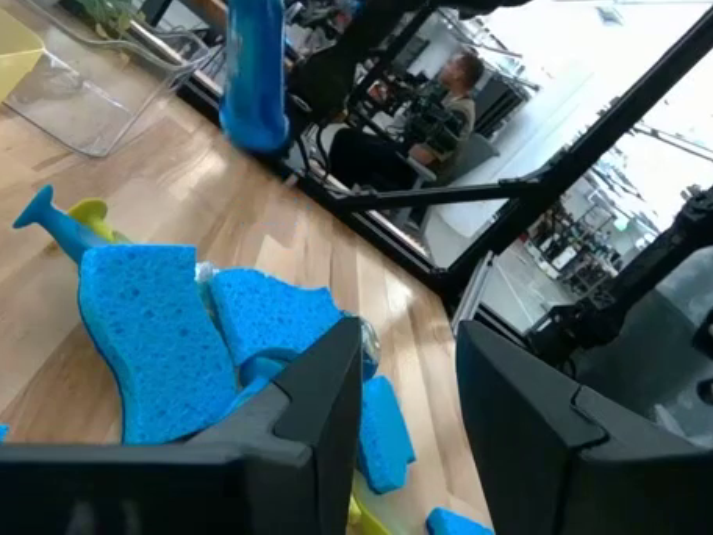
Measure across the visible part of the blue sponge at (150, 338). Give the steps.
Actual size ≈ 6.2 cm
Edge pixels: (102, 354), (210, 319)
Apparent size = √((210 - 102)² + (354 - 319)²) = 114 px
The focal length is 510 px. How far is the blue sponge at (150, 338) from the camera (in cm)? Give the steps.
Distance = focal length · actual size / apparent size = 510 · 6.2 / 114 = 27.7 cm
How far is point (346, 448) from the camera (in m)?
0.082
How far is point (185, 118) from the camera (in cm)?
71.9
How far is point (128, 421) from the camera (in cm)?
23.6
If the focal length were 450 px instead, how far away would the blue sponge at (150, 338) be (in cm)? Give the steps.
Distance = focal length · actual size / apparent size = 450 · 6.2 / 114 = 24.5 cm
